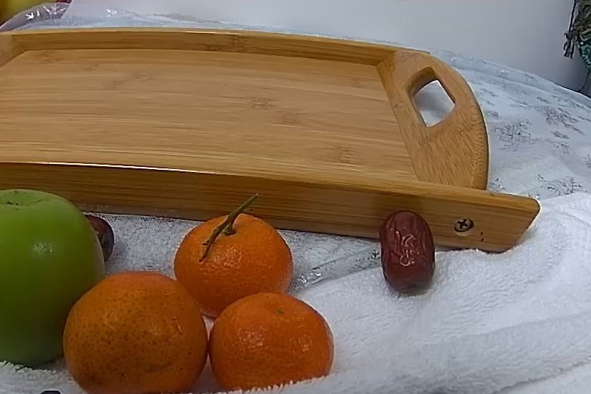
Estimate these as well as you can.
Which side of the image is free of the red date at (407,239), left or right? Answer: Left
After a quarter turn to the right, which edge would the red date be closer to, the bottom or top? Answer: Bottom
